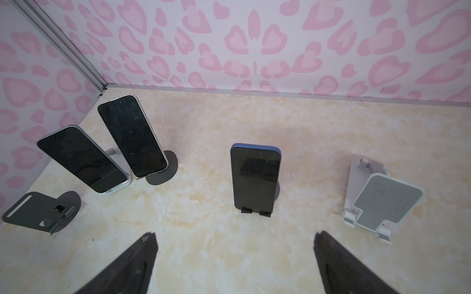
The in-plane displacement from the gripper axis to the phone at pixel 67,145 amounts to 30 centimetres left and 5 centimetres down.
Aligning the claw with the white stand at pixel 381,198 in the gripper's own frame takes 22 centimetres right and 9 centimetres down.
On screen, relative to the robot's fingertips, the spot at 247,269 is lower.
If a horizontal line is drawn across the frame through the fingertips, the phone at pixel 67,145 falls above it.
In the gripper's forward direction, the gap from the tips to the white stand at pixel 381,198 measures 12 centimetres.
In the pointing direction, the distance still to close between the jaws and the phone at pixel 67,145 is 21 centimetres.
